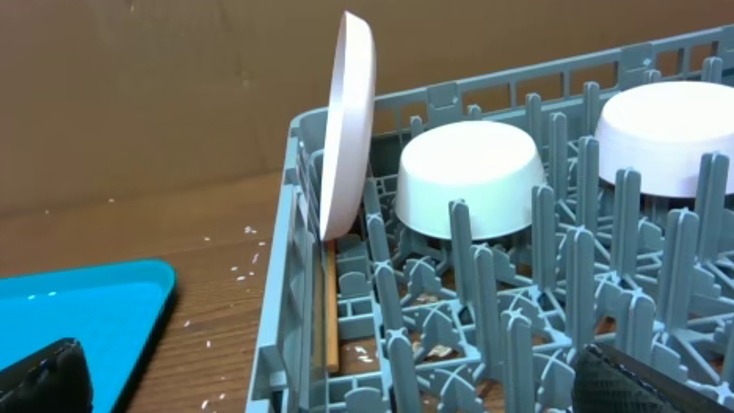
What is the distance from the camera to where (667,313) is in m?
0.30

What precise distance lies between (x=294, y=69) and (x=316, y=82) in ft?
0.10

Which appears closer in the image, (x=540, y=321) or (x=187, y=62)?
(x=540, y=321)

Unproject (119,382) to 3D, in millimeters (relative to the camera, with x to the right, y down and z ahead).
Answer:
(-172, 122, 347)

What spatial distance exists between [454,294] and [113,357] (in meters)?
0.26

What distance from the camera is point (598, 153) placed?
1.211ft

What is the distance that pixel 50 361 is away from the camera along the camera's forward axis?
81 millimetres

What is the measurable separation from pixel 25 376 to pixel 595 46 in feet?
2.04

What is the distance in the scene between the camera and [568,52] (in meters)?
0.58

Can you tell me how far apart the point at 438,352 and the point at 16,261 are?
49.7cm

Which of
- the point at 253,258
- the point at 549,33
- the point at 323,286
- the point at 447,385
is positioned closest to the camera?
the point at 447,385

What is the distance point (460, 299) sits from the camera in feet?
1.16

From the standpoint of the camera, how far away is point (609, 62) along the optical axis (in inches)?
19.84

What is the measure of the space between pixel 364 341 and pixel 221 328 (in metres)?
0.12

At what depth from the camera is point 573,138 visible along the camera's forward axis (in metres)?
0.53

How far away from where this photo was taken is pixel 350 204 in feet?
1.16

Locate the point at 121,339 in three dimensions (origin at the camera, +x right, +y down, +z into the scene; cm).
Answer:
(-19.8, 10.7, 40.0)

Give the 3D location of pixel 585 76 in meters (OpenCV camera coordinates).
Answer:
(0.217, -0.130, 0.515)

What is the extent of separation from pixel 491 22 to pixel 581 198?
26.1cm

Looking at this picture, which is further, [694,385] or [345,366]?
[345,366]

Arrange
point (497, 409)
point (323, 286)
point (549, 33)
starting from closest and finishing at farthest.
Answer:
point (497, 409), point (323, 286), point (549, 33)

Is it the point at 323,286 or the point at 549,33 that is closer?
the point at 323,286

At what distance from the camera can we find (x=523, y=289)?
1.166ft
